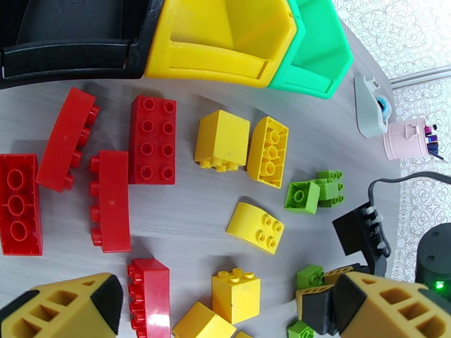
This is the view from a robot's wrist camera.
1. The gripper tips — how far from the small yellow brick at (236, 289) (meters)?
0.113 m
2. How much further along its pointing direction must the tool tip go to reach the level of the yellow bin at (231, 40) (meters)?
0.223 m
3. How should I move — left/right, up/down — so the gripper aims at the yellow bin (meters)?
Right: 0.010 m, up: 0.101 m
